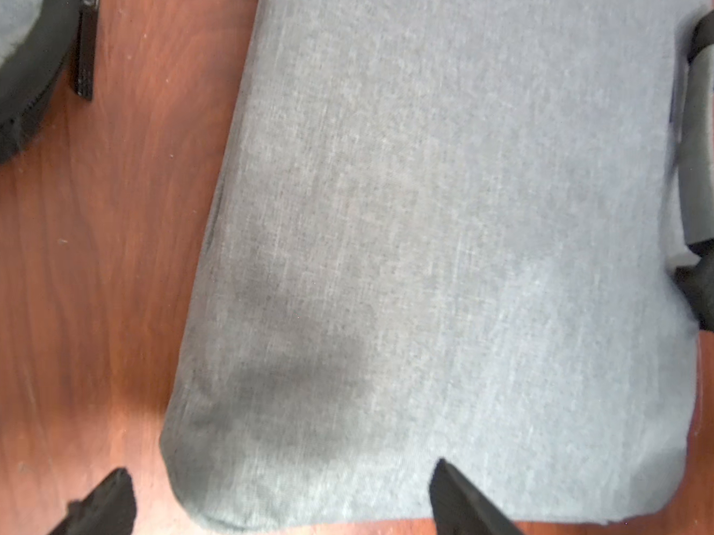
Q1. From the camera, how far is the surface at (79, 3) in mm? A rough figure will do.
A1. 108 millimetres.

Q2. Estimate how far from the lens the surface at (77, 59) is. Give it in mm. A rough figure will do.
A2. 115 millimetres.

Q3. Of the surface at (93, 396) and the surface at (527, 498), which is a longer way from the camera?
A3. The surface at (527, 498).

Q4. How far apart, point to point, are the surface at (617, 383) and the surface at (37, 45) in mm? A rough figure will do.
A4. 264 millimetres.

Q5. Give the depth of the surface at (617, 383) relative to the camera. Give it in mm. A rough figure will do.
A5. 194 millimetres.

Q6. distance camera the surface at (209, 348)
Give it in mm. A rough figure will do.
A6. 117 millimetres.

